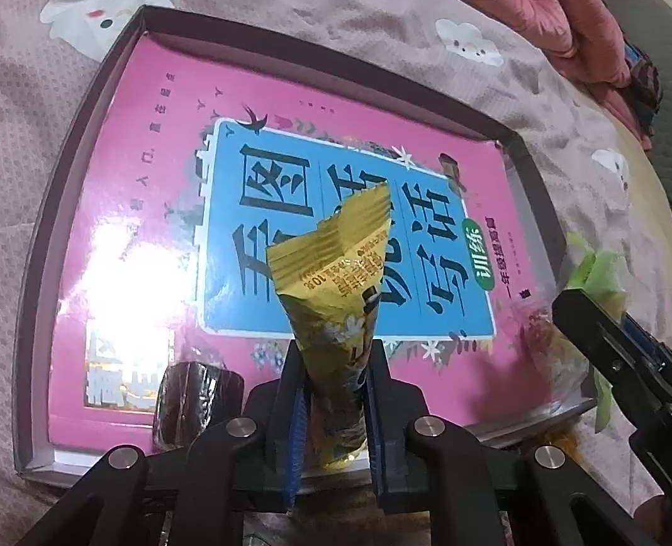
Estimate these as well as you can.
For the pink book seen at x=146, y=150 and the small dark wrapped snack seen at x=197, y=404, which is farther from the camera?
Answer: The pink book is more distant.
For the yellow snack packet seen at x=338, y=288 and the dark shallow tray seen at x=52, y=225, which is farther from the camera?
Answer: The dark shallow tray is more distant.
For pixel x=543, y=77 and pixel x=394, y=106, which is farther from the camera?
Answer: Pixel x=543, y=77 is more distant.
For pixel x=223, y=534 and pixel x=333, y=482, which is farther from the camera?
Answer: Pixel x=333, y=482 is more distant.
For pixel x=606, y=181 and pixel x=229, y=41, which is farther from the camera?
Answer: Pixel x=606, y=181 is more distant.
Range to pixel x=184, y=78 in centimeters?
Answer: It's 18.5 cm away.
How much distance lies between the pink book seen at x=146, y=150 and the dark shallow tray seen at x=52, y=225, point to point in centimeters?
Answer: roughly 6.6 cm
